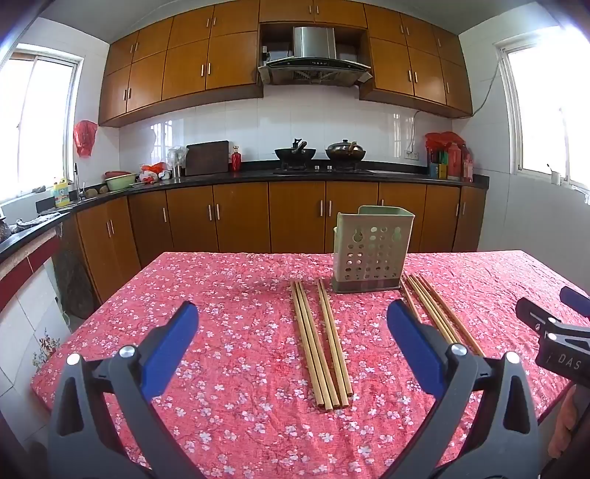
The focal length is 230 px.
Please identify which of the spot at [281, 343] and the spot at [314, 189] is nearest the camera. spot at [281, 343]
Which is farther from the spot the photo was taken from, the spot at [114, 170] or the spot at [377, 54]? spot at [114, 170]
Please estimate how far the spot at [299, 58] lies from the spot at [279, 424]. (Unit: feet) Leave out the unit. 6.0
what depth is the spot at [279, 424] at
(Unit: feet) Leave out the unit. 0.5
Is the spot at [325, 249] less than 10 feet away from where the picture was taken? Yes
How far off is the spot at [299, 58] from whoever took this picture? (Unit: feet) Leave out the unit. 4.1
